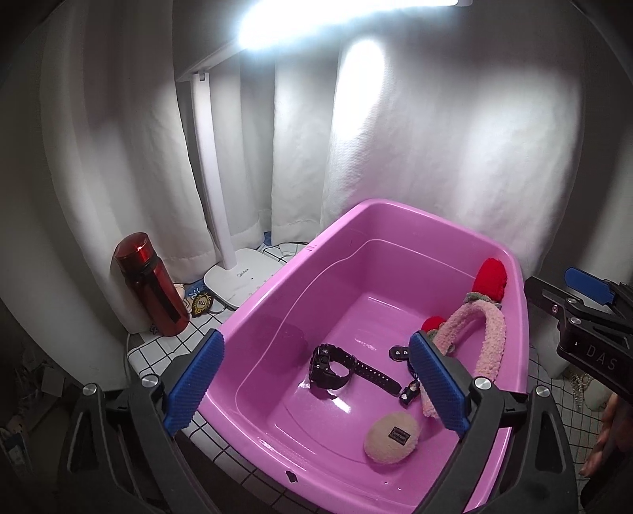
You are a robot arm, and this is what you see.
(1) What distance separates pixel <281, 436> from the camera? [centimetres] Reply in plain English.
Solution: The z-distance from the camera to pixel <281, 436> is 26 centimetres.
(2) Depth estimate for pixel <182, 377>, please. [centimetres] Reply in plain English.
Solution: From the lens, pixel <182, 377> is about 7 centimetres away.
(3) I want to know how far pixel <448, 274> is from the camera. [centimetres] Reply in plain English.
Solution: Pixel <448, 274> has a depth from the camera of 34 centimetres.
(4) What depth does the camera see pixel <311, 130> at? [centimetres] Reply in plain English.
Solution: Pixel <311, 130> lies at roughly 38 centimetres from the camera.
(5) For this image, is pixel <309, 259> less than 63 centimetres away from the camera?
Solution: yes
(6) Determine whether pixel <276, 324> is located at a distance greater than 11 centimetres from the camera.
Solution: yes
